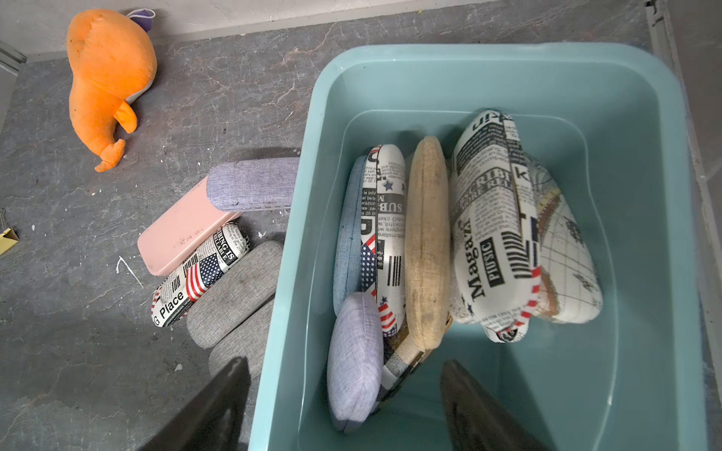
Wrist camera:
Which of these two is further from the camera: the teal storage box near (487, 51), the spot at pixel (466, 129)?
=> The farther one is the spot at pixel (466, 129).
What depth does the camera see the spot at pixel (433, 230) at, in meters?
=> 0.185 m, roughly.
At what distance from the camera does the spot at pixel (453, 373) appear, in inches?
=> About 3.4 in.
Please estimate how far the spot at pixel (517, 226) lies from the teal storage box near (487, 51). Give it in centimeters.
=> ~11.4 cm
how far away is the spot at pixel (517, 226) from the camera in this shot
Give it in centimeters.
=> Roughly 14.9 cm.
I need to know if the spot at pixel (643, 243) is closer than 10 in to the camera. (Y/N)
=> Y
